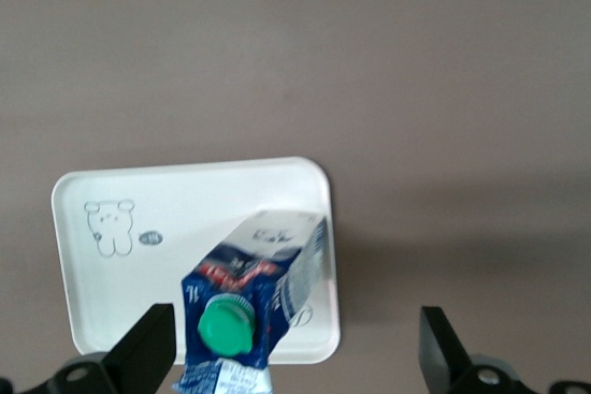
I'm wondering whether the green cap at (227, 320) is less wide than 2 centimeters.
=> No.
Please determine how far apart the green cap at (227, 320) and the tray at (170, 212) are. Reply in plain English.
=> Just about 24.4 centimeters.
So which is further, the green cap at (227, 320) or the tray at (170, 212)? Reply in plain English.
=> The tray sits farther back.
